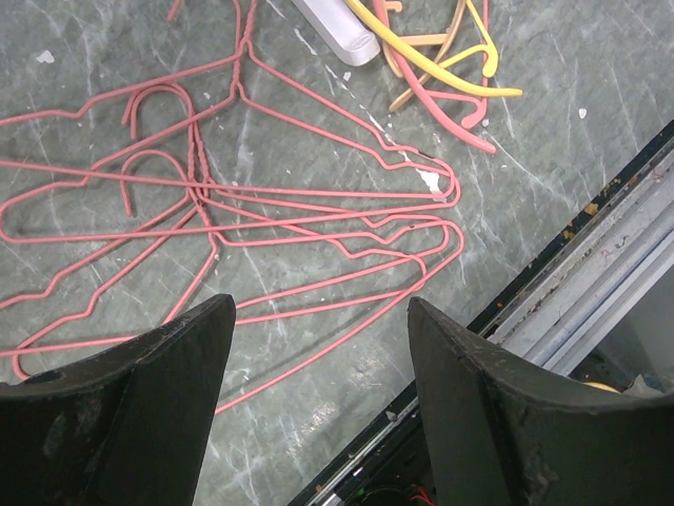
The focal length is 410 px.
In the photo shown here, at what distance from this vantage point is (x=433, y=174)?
0.40m

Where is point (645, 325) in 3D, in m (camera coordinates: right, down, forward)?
(0.326, 0.073, 0.430)

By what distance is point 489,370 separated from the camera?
0.09 metres

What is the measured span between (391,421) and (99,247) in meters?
0.31

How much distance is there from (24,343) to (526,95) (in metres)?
0.52

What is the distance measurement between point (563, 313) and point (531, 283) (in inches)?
1.85

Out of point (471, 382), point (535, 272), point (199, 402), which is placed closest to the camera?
point (471, 382)

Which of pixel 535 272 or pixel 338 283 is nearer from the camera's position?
pixel 338 283

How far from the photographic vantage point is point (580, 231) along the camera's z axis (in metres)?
0.42

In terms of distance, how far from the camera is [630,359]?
0.43 m

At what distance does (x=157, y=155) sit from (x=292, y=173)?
119 millimetres

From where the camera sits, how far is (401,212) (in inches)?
15.39

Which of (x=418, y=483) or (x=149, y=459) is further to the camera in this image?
(x=418, y=483)

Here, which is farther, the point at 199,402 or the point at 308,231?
the point at 308,231

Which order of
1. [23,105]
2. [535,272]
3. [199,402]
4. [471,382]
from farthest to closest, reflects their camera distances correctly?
[535,272] > [23,105] > [199,402] > [471,382]

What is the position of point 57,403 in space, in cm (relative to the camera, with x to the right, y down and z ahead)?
(-4.2, 2.2, 6.1)

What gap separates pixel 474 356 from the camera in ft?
0.32

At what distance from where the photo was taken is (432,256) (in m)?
0.40

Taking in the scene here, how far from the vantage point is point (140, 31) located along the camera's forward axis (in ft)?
1.17

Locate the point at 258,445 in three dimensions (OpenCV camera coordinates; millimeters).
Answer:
(-71, 174, 377)

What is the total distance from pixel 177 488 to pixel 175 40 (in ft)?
1.22

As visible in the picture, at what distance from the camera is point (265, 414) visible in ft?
1.24

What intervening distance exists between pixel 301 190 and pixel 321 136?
0.176 ft
